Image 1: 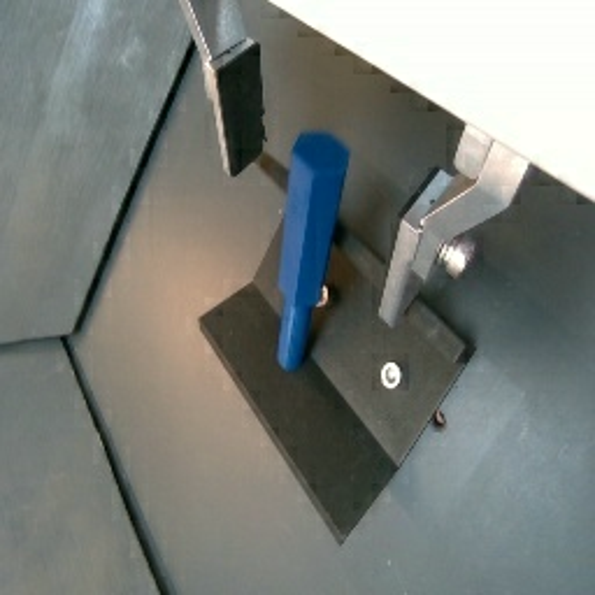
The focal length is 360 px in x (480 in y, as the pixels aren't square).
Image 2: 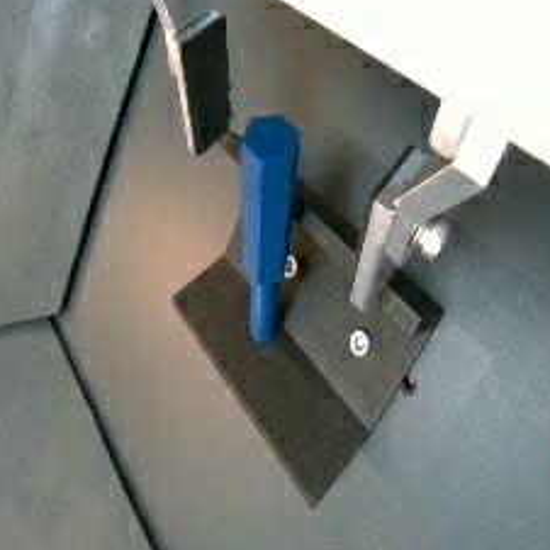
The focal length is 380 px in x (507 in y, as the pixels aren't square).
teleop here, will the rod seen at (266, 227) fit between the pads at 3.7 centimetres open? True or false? True
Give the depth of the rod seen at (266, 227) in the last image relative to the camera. In camera coordinates, the rod seen at (266, 227) in the last image has a depth of 15.4 centimetres.
